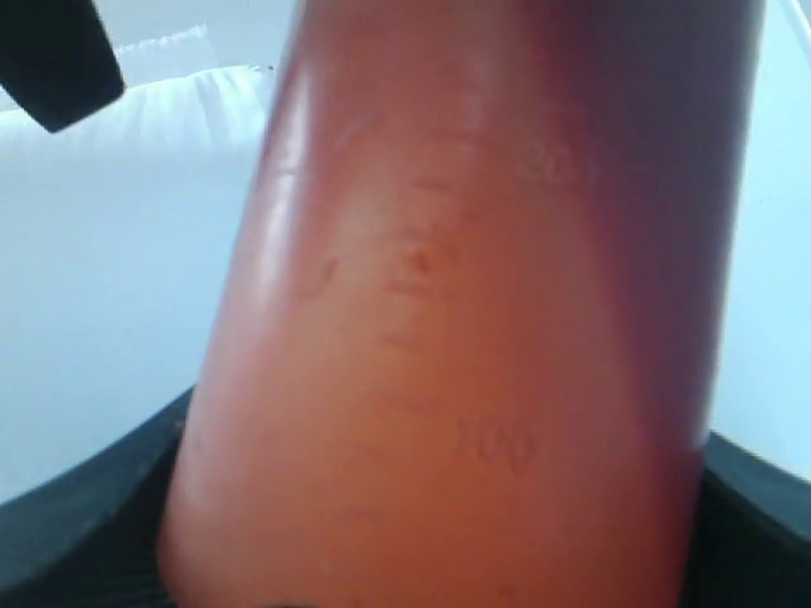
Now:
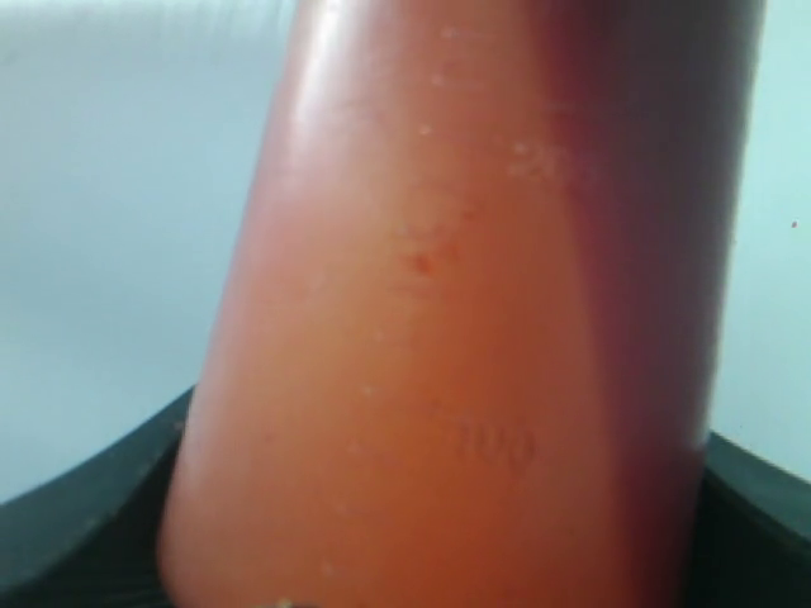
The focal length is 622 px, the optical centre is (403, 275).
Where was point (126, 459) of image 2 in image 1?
on the gripper
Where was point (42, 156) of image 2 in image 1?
out of view
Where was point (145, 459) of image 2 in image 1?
on the gripper
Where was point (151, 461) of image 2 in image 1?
on the gripper
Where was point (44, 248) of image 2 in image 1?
out of view
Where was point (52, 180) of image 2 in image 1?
out of view
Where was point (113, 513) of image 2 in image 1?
on the gripper
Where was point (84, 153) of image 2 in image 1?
out of view
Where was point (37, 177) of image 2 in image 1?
out of view
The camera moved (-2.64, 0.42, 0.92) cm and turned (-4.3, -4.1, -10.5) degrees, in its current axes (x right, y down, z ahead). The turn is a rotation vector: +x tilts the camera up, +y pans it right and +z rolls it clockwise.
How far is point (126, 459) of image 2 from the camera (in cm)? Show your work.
In image 1: it moves with the camera, so can't triangulate
Estimated depth ≈ 8.7 cm
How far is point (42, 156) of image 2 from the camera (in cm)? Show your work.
In image 1: out of view, so can't triangulate
Estimated depth ≈ 29.8 cm
